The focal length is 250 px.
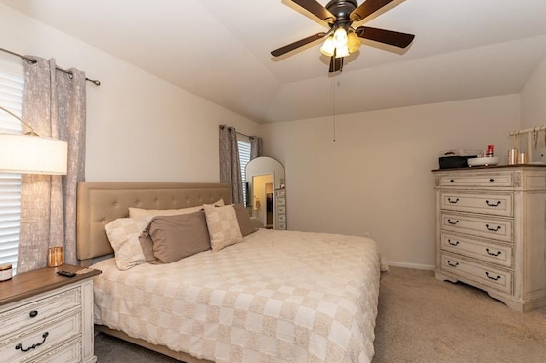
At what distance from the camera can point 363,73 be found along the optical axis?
3.31 m

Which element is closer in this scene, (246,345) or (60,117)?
(246,345)

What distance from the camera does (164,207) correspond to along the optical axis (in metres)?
2.72

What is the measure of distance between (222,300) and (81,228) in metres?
1.39

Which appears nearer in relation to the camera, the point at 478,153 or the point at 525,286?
the point at 525,286

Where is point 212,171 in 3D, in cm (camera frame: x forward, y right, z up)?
(360, -84, 14)

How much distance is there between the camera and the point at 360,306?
4.40 feet

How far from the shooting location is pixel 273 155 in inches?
191

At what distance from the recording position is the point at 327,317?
1.18 meters

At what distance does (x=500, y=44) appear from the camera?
2.61 m

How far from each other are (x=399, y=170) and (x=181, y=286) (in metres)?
3.51

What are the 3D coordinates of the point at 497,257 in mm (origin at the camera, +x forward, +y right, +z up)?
(2533, 2406, -811)

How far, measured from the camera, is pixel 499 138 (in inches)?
129

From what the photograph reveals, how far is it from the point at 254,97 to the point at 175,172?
1.62 metres

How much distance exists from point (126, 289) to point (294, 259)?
1210 mm

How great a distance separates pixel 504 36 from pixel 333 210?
3.01 meters

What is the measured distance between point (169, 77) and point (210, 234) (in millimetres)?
1809

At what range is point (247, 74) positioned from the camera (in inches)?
127

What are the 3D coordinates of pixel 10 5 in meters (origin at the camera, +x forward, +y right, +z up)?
(1.83, -1.76, 1.19)

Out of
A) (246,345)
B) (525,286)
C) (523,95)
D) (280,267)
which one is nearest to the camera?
(246,345)

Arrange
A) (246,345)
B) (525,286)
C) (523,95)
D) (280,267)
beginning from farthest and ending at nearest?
(523,95) → (525,286) → (280,267) → (246,345)

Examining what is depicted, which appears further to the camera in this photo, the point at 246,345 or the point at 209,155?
the point at 209,155

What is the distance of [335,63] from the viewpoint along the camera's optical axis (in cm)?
223
